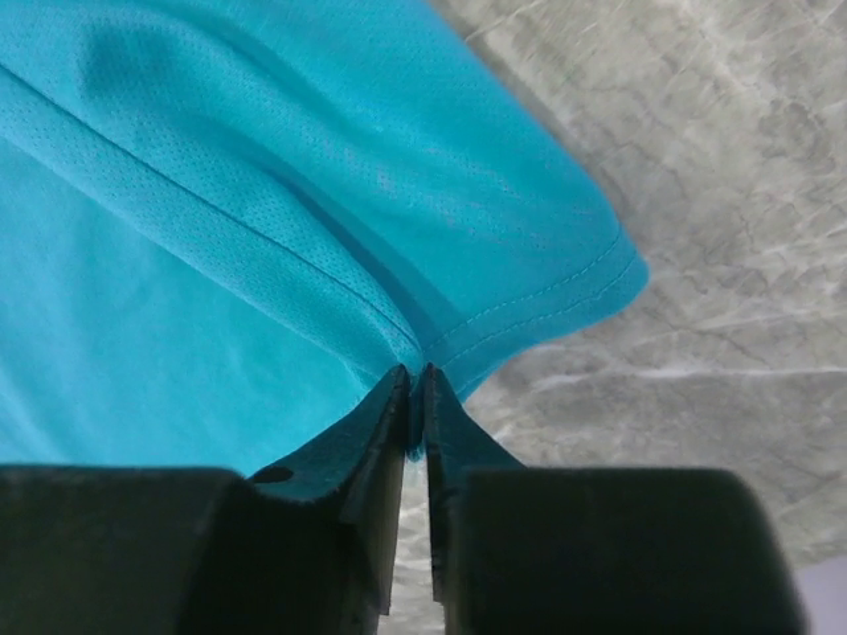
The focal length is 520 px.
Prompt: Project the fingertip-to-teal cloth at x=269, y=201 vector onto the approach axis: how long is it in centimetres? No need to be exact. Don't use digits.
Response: four centimetres

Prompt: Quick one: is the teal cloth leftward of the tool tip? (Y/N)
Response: Y

